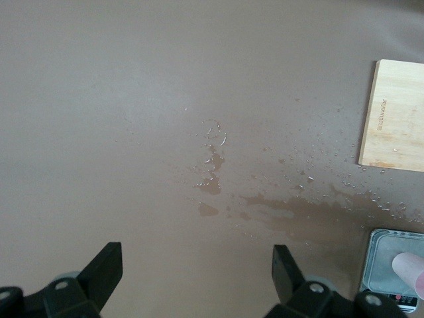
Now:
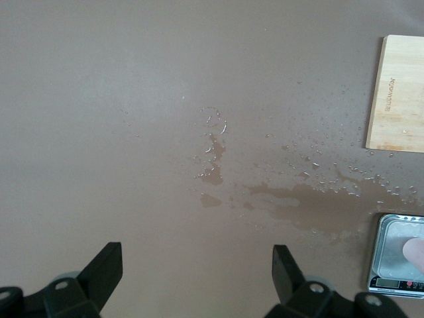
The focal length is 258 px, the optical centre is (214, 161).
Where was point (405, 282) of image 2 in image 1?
[394, 296]
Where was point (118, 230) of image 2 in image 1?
[115, 236]
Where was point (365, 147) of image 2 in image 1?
[358, 163]
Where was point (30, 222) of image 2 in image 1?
[28, 225]
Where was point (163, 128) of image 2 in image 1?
[165, 138]
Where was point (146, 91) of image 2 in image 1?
[150, 102]
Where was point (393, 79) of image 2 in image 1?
[385, 100]
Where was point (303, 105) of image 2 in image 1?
[300, 121]
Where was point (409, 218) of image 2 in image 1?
[398, 233]
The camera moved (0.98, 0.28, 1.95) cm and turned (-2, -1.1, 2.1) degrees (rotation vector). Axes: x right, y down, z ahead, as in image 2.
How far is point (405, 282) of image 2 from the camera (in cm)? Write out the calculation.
Same point in image 1: (394, 296)
Lens distortion: small
Corrected for the turn = (394, 296) rotated by (2, 1.1, -2.1) degrees = (403, 280)
Parallax in x = 403 - 405 = -2 px, too small to triangulate
Estimated depth ≈ 60.0 cm
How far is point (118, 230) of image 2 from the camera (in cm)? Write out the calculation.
Same point in image 1: (115, 236)
Lens distortion: small
Corrected for the turn = (115, 236) rotated by (2, 1.1, -2.1) degrees = (124, 229)
Parallax in x = 124 - 118 = 6 px, too small to triangulate
Estimated depth ≈ 62.7 cm
